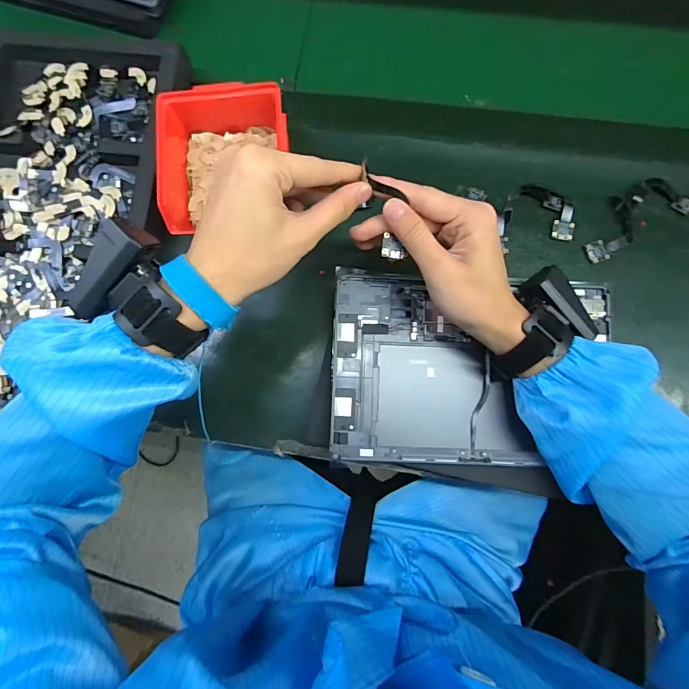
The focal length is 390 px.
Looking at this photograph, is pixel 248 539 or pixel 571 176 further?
pixel 248 539

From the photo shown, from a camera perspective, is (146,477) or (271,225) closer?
(271,225)

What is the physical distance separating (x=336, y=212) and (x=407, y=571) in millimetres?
383

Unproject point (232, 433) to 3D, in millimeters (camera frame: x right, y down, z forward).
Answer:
(-111, 88, 384)

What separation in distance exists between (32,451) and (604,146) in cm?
54.2

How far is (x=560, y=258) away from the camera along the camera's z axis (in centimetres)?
39.2

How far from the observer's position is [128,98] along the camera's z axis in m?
0.428

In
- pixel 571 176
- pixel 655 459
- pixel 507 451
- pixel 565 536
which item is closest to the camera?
pixel 655 459

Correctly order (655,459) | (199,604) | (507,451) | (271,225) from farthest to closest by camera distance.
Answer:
1. (199,604)
2. (507,451)
3. (655,459)
4. (271,225)

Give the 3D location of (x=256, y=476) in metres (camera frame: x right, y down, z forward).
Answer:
(-0.120, 0.181, 0.529)

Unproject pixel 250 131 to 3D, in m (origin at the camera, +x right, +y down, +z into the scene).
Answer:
(-0.102, -0.231, 0.421)

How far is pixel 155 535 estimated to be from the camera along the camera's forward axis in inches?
41.56

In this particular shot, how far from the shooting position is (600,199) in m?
0.393

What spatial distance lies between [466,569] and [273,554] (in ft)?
0.760

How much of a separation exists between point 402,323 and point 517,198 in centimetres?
19.0

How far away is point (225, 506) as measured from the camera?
0.539 meters

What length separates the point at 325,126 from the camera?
1.393 feet

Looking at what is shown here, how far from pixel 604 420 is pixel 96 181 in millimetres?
522

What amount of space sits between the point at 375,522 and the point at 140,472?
2.837 ft

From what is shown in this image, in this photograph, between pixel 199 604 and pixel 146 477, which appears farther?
pixel 146 477

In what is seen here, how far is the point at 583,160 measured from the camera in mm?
386

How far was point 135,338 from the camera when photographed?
9.48 inches

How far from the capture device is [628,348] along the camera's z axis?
0.289m
